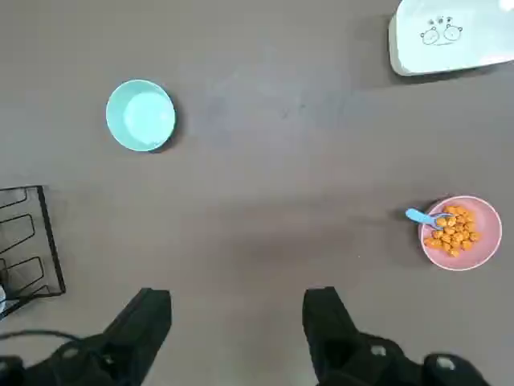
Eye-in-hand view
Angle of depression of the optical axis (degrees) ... 81 deg
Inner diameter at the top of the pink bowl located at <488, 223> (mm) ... 125 mm
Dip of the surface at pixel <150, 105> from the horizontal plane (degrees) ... 4 deg
